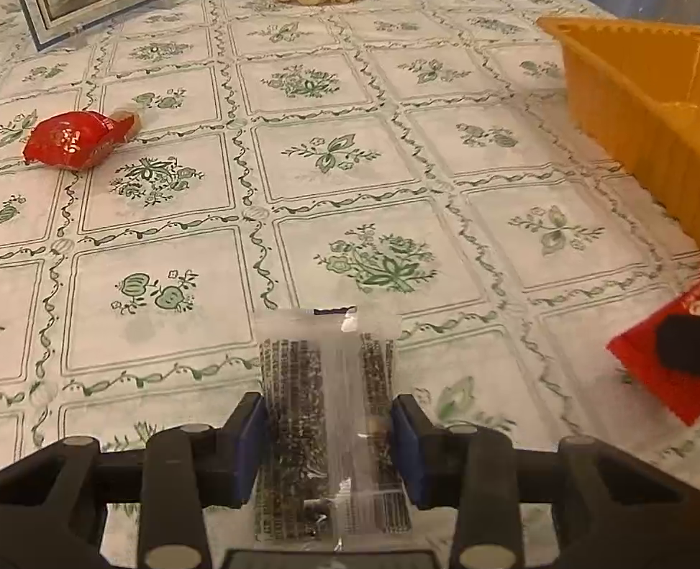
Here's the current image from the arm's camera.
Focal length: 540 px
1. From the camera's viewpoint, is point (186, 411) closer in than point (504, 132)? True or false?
True.
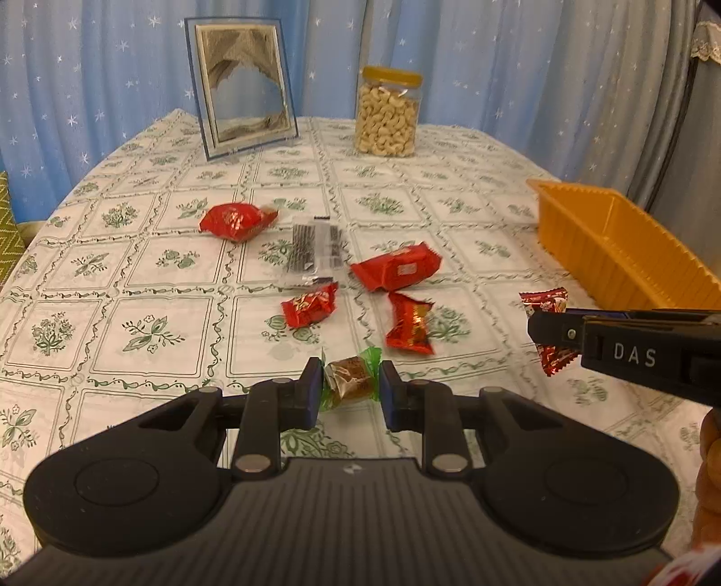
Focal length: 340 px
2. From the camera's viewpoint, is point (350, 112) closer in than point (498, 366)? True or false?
False.
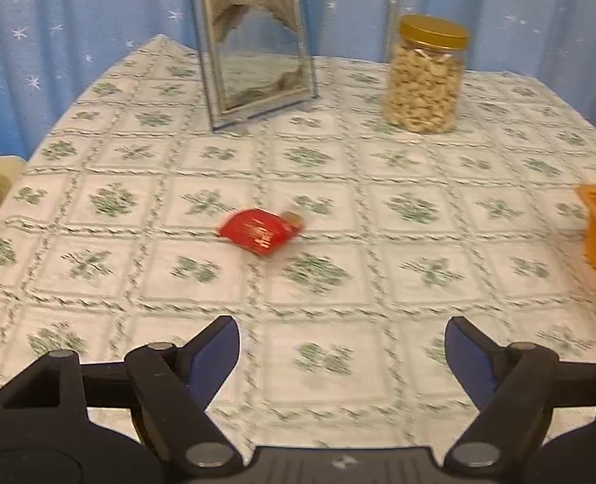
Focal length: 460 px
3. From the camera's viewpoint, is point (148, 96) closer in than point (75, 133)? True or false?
False.
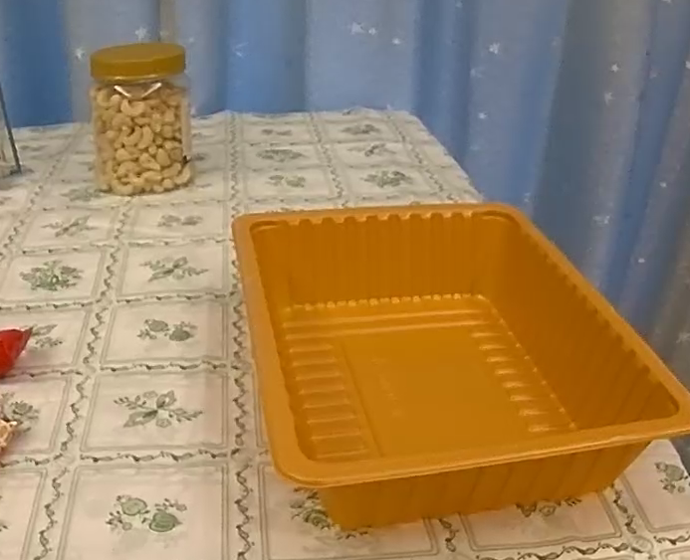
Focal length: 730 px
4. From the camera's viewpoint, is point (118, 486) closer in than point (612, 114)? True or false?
True.
